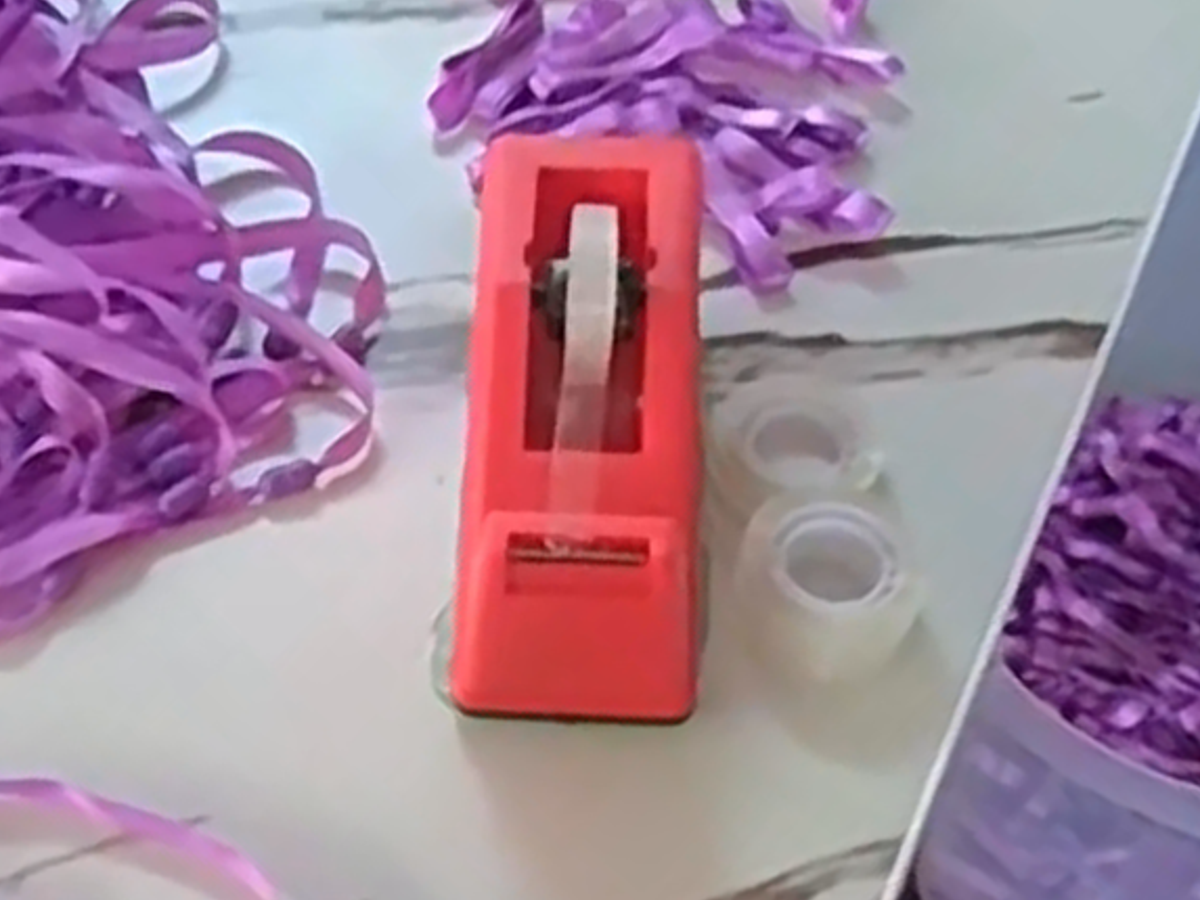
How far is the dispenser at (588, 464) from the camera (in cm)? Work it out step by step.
Edge pixels: (602, 140), (569, 718)
Real size ~ 15.3 cm
Apparent size = sqrt((602 - 569)**2 + (718 - 140)**2) = 579 px
Focal length ~ 1610 px
Depth = focal length * real size / apparent size = 1610 * 15.3 / 579 = 42.5 cm
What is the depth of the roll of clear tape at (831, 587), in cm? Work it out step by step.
Edge pixels: (828, 491), (828, 683)
Real size ~ 5.0 cm
Apparent size = 683 - 491 = 192 px
Depth = focal length * real size / apparent size = 1610 * 5.0 / 192 = 41.9 cm
